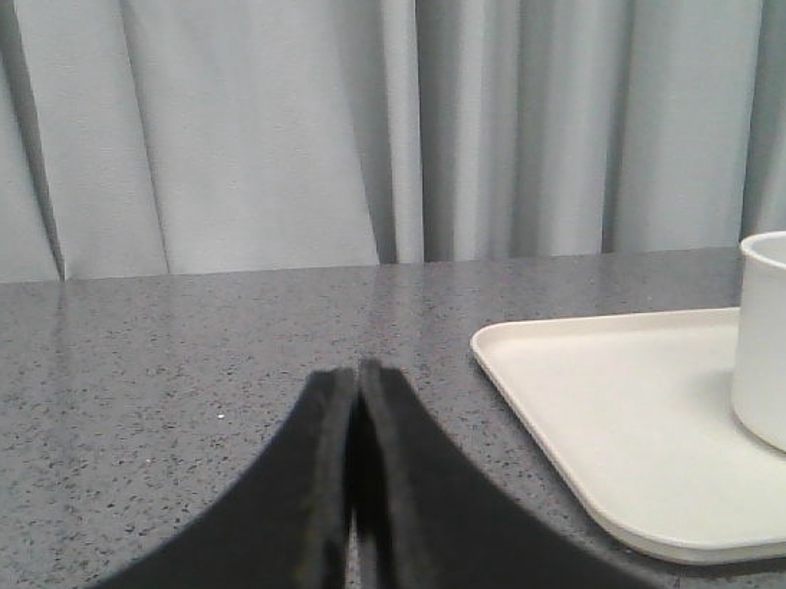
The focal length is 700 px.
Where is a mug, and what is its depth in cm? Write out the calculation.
Location: (779, 342)
Opposite edges: (771, 233), (771, 446)
Apparent span = 446 − 233 = 213 px
Actual span ≈ 10.2 cm
Depth = focal length × actual span ÷ apparent span = 700 × 10.2 ÷ 213 = 33.5 cm
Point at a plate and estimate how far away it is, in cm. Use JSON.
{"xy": [612, 414], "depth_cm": 35.9}
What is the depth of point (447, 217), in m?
0.676
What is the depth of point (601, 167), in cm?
66.2
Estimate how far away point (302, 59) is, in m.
0.597
